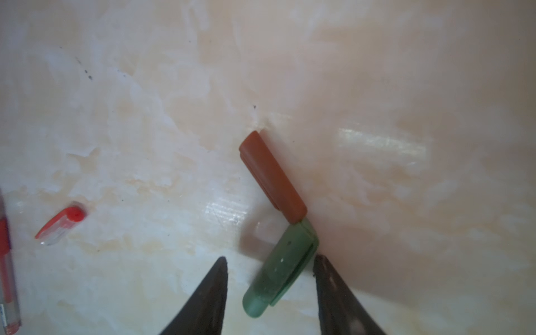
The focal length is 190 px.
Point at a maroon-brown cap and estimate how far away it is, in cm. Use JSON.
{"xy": [257, 157], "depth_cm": 8.6}
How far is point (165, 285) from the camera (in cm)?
12.5
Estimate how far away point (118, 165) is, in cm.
11.5
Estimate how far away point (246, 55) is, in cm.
8.6
